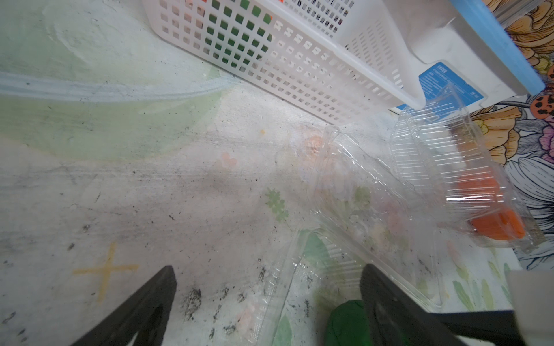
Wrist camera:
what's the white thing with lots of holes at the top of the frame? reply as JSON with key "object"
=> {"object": "plastic basket"}
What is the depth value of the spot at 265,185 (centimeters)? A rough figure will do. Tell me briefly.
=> Close to 20 cm.
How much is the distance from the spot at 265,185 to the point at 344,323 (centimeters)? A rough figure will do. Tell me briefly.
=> approx 13 cm
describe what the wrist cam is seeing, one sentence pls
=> A two-fingered gripper is over a worn, pale patterned surface with clear plastic containers on the right, a white perforated basket at the top and a green object near the fingers.
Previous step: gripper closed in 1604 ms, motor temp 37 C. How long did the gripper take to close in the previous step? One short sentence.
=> The gripper took 1604 ms to close.
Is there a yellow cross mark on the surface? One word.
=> Yes
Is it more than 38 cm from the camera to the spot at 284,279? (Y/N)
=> N.
